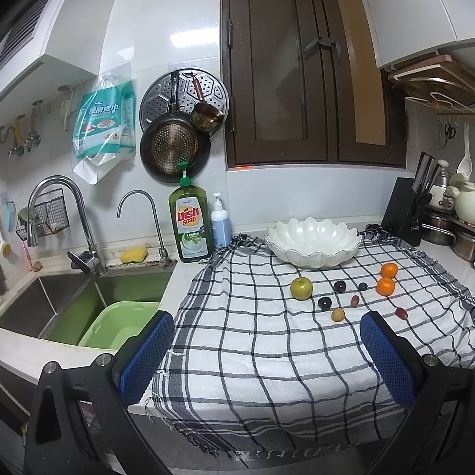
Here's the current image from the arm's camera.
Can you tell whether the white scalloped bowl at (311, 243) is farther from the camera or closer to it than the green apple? Farther.
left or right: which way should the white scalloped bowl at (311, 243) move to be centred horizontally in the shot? Left.
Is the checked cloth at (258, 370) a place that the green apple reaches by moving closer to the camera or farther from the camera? Closer.
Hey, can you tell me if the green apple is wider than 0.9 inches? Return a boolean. True
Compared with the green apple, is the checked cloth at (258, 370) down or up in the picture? Down.
